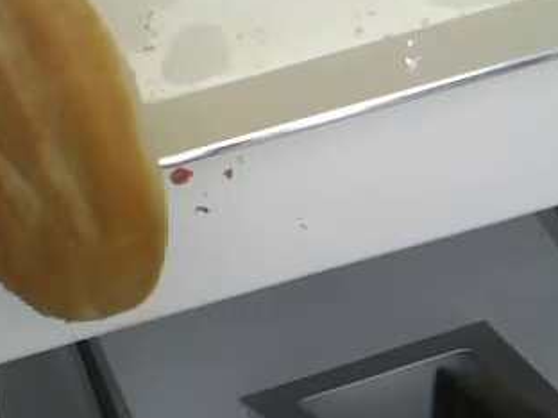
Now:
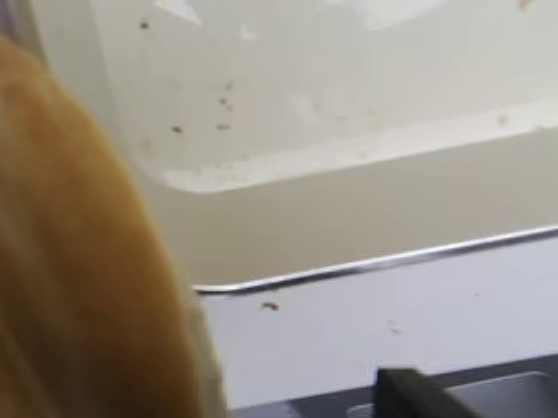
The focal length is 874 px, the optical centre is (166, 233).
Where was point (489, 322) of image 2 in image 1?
[379, 212]
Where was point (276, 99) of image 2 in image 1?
[187, 22]
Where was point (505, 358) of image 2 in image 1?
[397, 245]
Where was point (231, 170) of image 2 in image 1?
[159, 84]
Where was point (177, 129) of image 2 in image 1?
hidden
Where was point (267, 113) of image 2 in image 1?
[181, 34]
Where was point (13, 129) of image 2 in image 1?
out of view
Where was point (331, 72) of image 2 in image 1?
out of view
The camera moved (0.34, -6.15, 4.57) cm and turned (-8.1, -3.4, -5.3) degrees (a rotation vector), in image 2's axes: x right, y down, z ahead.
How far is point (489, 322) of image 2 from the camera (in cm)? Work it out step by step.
Same point in image 1: (379, 212)
Lens distortion: small
Without the rotation = (379, 212) rotated by (8.1, 3.4, 5.3) degrees = (445, 109)
Shift in y = 109 − 322 = -213 px
Pixels from centre = 109 − 233 = -124 px
Depth = (focal length × move down − pixels from centre × move ahead) / shift = (874 × (-6.15) − (-124) × 4.57) / (-213) = (-5375.1 − (-566.68)) / (-213) = -4808.42 / (-213) = 22.6 cm
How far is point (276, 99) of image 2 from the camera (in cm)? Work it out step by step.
Same point in image 1: (187, 22)
Lens distortion: small
Without the rotation = (187, 22) rotated by (8.1, 3.4, 5.3) degrees = (268, -110)
Shift in y = -110 − 99 = -209 px
Pixels from centre = -110 − 233 = -343 px
Depth = (focal length × move down − pixels from centre × move ahead) / shift = (874 × (-6.15) − (-343) × 4.57) / (-209) = (-5375.1 − (-1567.51)) / (-209) = -3807.59 / (-209) = 18.2 cm
